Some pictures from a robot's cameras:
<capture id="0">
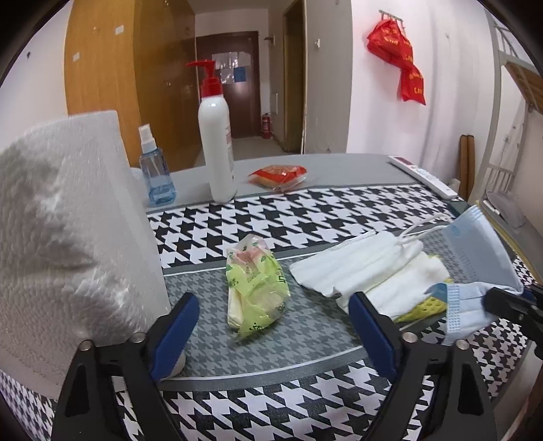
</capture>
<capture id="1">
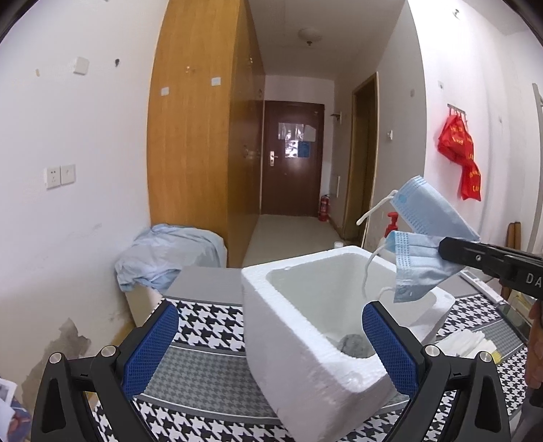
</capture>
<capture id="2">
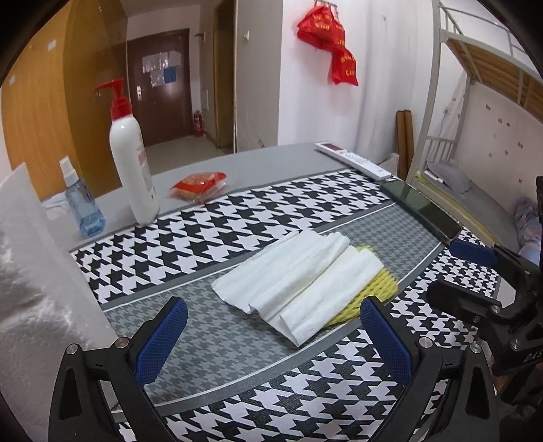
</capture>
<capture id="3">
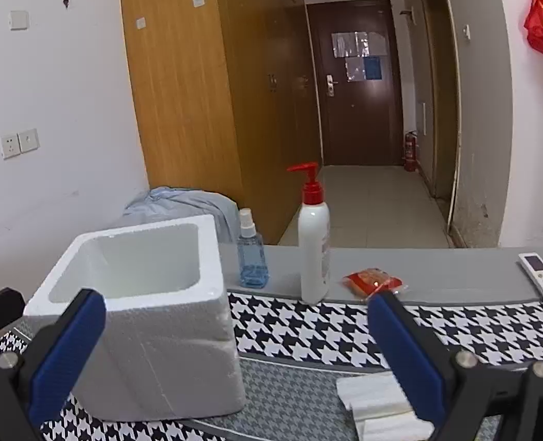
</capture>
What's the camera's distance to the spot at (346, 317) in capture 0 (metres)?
0.152 m
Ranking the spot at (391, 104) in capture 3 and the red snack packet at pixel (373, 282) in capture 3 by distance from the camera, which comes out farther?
the spot at (391, 104) in capture 3
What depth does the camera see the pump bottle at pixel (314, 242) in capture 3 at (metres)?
0.414 m
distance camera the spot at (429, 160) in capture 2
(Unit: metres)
1.131 m
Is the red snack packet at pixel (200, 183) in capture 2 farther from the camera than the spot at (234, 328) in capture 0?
yes
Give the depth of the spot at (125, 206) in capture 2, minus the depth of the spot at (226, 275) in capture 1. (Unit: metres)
-0.242 m
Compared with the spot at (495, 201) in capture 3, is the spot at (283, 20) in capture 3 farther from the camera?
yes
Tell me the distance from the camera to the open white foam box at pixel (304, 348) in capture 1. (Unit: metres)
0.132 m
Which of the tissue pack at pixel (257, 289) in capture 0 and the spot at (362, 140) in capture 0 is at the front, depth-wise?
the tissue pack at pixel (257, 289) in capture 0
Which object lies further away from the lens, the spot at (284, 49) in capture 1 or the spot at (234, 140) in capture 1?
the spot at (284, 49) in capture 1
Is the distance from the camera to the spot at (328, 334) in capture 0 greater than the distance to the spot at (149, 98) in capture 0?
no
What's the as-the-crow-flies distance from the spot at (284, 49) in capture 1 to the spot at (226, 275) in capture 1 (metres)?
3.059 m
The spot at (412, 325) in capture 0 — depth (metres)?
0.137 m
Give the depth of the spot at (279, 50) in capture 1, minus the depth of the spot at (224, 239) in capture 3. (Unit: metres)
0.890 m
